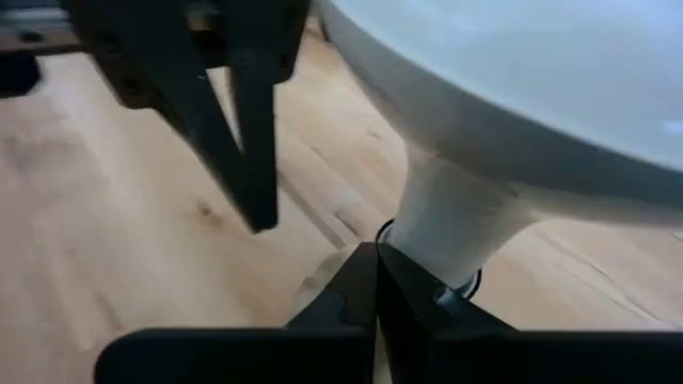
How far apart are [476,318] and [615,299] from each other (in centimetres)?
21.1

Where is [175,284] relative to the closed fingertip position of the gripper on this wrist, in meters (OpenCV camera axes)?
(-0.098, 0.029, 0.070)

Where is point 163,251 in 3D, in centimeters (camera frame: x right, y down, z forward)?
(-10.0, 3.3, 19.0)

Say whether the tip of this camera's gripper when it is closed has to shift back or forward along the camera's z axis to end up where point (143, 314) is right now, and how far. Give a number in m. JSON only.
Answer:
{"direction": "forward", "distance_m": 0.057}

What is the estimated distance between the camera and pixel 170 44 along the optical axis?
10.2 cm

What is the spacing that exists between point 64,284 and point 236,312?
0.087 m

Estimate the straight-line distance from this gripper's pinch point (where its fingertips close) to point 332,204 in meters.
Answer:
0.123

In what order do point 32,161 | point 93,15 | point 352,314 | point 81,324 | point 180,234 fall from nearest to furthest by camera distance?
point 352,314, point 93,15, point 81,324, point 180,234, point 32,161

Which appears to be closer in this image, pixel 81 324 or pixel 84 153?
pixel 81 324

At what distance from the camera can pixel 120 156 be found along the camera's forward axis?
0.234 m

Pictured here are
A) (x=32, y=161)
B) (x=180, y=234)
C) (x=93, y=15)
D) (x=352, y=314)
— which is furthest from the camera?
(x=32, y=161)

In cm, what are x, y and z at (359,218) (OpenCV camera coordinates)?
(1.1, 1.7, 22.6)

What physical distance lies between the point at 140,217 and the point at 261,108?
0.450 ft

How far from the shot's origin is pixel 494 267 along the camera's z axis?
8.39 inches

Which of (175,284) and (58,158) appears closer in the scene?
(175,284)

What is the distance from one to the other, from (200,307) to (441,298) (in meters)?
0.144

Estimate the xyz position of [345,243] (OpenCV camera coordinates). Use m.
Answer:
(0.002, 0.031, 0.211)

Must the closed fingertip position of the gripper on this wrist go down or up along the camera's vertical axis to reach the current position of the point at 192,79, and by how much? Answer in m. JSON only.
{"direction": "up", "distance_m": 0.053}

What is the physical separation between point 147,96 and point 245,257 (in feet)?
0.346

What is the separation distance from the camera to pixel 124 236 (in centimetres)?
19.4

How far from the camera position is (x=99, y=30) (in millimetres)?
102

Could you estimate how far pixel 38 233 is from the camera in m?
0.187

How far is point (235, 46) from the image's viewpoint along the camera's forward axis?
108 mm

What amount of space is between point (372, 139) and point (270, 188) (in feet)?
0.582

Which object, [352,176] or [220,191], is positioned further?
[352,176]

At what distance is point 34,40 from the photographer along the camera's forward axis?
108 mm

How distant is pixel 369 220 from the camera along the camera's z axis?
226 mm
